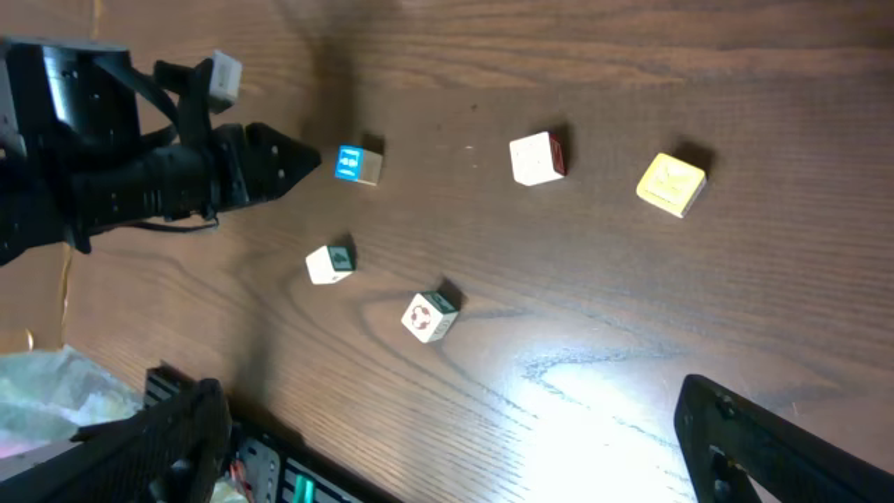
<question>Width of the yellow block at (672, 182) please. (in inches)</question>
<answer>1.3 in</answer>
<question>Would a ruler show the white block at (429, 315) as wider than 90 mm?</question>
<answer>No</answer>
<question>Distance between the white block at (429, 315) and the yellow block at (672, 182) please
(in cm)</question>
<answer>20.2 cm</answer>
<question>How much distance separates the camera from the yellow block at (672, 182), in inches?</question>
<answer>11.0 in</answer>
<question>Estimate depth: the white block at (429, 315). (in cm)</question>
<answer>37.1 cm</answer>
